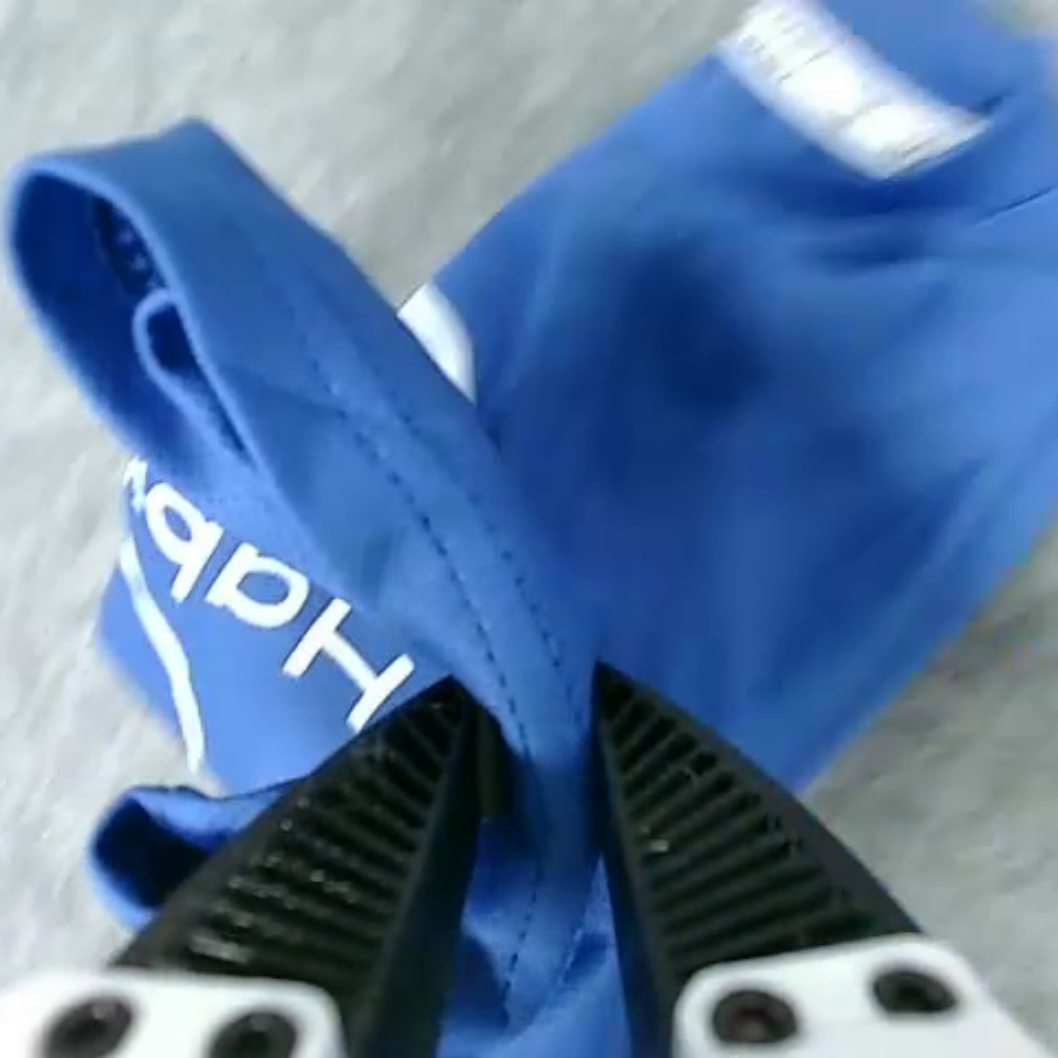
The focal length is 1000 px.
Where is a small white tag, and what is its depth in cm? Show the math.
Pixel: (799, 60)
Opposite edges: (816, 139), (876, 52)
Span in the image = √((876 − 816)² + (139 − 52)²) = 106 px
Physical span ≈ 2.0 cm
Distance from the camera = focal length × physical span / span in the image = 1000 × 2.0 / 106 = 18.9 cm
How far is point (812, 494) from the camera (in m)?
0.183
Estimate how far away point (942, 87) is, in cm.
19.1
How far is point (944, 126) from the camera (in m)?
0.191
